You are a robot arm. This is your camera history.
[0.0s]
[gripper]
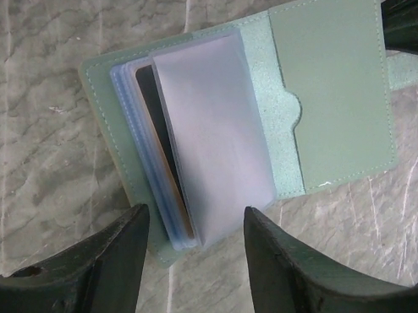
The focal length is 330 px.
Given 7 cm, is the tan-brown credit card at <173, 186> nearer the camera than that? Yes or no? no
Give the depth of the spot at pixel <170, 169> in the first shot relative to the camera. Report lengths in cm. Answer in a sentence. The spot at pixel <170, 169> in the first shot has a depth from the camera of 15.1 cm.
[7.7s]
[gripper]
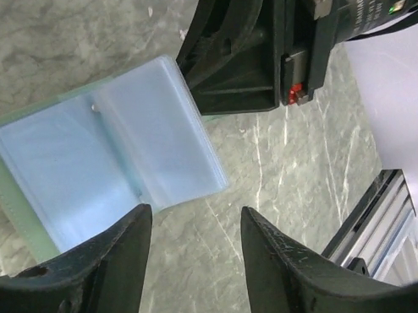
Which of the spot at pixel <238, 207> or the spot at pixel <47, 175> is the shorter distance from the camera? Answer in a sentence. Of the spot at pixel <238, 207> and the spot at pixel <47, 175>, the one in front from the camera's view is the spot at pixel <47, 175>.
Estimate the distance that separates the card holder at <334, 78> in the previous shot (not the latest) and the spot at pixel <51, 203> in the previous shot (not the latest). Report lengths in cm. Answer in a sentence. The straight-line distance between the card holder at <334, 78> in the previous shot (not the latest) and the spot at pixel <51, 203> in the previous shot (not the latest) is 15.4 cm.
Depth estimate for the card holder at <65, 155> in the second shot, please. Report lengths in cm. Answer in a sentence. Looking through the camera, the card holder at <65, 155> in the second shot is about 20.9 cm away.
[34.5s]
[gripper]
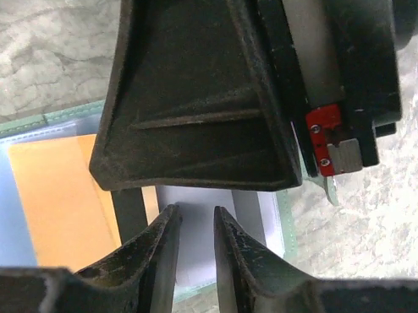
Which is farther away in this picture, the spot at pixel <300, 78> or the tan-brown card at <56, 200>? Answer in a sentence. Between the spot at pixel <300, 78> and the tan-brown card at <56, 200>, the object deeper in the scene is the tan-brown card at <56, 200>.
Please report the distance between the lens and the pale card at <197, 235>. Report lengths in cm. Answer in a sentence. The distance from the camera to the pale card at <197, 235> comes out to 15.6 cm.
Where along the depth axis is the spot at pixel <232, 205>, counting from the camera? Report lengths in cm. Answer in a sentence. Along the camera's viewing axis, the spot at pixel <232, 205> is 16.0 cm out.
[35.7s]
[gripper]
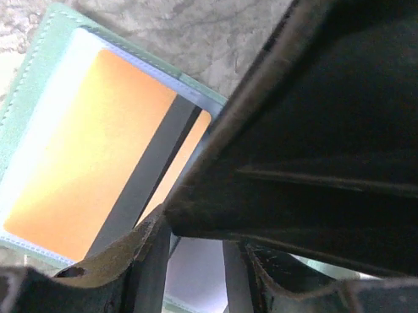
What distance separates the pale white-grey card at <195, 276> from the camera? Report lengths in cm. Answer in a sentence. In this image, the depth of the pale white-grey card at <195, 276> is roughly 16.0 cm.
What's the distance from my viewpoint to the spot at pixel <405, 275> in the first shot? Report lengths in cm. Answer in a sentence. The spot at pixel <405, 275> in the first shot lies at roughly 29.9 cm from the camera.
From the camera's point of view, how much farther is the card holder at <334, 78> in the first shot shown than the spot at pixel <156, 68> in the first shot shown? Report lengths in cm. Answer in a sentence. Taking the spot at pixel <156, 68> in the first shot shown as the reference, the card holder at <334, 78> in the first shot shown is farther away by 4.4 cm.
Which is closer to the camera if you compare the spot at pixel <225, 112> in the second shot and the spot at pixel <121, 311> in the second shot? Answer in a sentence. In the comparison between the spot at pixel <225, 112> in the second shot and the spot at pixel <121, 311> in the second shot, the closer to the camera is the spot at pixel <121, 311> in the second shot.
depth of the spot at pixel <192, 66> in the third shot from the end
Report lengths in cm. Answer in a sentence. The range from the camera to the spot at pixel <192, 66> in the third shot from the end is 20.3 cm.
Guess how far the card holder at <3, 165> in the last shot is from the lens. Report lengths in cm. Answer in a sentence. Relative to the camera, the card holder at <3, 165> in the last shot sits at a depth of 13.9 cm.
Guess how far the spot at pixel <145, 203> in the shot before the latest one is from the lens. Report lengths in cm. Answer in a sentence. In camera coordinates, the spot at pixel <145, 203> in the shot before the latest one has a depth of 14.0 cm.
